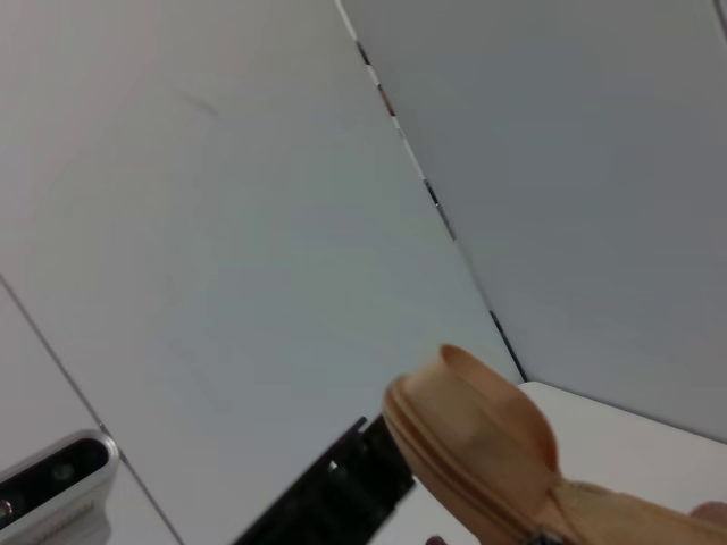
What distance separates point 47,158 from the camera?
Answer:
62.8 cm
What distance separates point 349,417 from the camera?
Answer:
74.9 cm
What distance separates point 119,320 from the camera?
Answer:
66.0 cm
What distance separates point 324,127 from the camera?
Answer:
71.4 cm
What distance separates point 65,167 from the camera?
Answer:
63.3 cm
What distance separates point 676,453 from the camera?
Answer:
55.9 cm
From the camera, how far is point 633,170?
Answer:
48.7 cm
